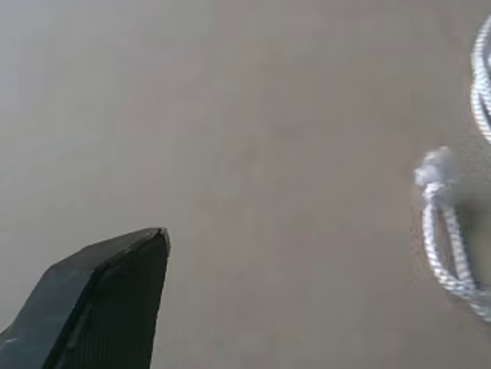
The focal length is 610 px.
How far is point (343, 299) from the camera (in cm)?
12.2
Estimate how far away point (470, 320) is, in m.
0.12
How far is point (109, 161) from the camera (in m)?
0.14
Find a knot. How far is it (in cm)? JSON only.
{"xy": [436, 176], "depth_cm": 14.5}
